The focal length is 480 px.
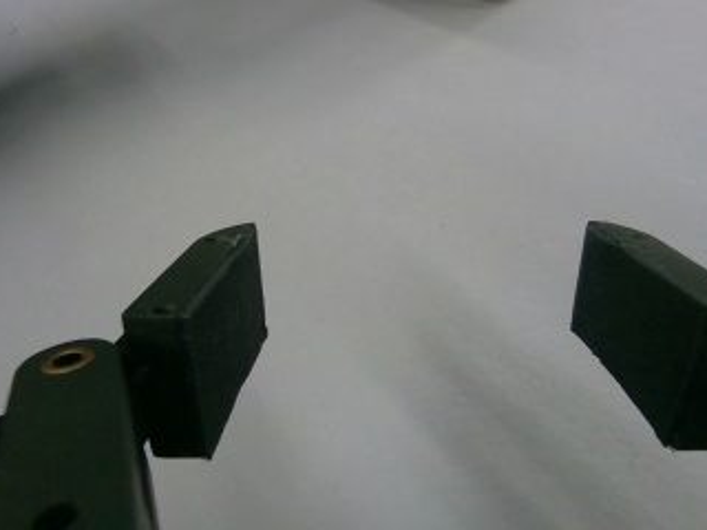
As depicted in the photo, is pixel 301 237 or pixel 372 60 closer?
pixel 301 237

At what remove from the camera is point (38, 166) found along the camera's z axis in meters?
0.274

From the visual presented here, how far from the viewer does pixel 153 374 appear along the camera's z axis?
0.076 metres

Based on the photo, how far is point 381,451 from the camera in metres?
0.147

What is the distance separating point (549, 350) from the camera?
151 millimetres

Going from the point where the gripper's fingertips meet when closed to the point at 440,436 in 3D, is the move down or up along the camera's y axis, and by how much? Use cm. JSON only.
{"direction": "down", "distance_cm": 4.6}

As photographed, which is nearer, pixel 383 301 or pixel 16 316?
pixel 383 301

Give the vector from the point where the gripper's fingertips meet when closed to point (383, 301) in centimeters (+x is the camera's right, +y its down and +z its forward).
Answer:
(-0.5, 0.7, 6.5)

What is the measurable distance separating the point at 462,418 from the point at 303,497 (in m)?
0.054

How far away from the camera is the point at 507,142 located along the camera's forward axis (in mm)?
205

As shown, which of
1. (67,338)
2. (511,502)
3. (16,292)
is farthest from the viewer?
(16,292)

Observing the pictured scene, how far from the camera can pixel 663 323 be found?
0.245 feet

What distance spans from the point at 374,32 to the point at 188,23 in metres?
0.136

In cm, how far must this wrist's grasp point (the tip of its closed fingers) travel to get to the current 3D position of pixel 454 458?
6.0

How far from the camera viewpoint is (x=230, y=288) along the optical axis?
0.291 feet

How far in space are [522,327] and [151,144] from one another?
0.212 metres

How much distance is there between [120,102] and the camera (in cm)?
29.1

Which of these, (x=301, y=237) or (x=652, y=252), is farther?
(x=301, y=237)

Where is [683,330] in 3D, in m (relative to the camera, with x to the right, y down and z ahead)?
(0.051, 0.010, 0.071)

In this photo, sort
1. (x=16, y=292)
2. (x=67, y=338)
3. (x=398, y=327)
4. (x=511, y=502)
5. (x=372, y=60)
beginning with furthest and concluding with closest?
(x=372, y=60) > (x=16, y=292) > (x=67, y=338) > (x=398, y=327) > (x=511, y=502)

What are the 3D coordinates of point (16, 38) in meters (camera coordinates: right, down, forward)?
(-0.246, -0.166, 0.368)

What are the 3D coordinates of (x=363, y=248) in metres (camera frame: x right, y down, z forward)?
(0.004, -0.007, 0.192)

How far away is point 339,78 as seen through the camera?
0.842 ft

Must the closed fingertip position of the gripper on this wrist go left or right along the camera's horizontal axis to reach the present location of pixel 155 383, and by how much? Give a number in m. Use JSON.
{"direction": "left", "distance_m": 0.047}

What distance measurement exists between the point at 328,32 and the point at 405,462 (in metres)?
0.244

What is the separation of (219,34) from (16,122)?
0.134m

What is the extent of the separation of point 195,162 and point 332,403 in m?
0.148
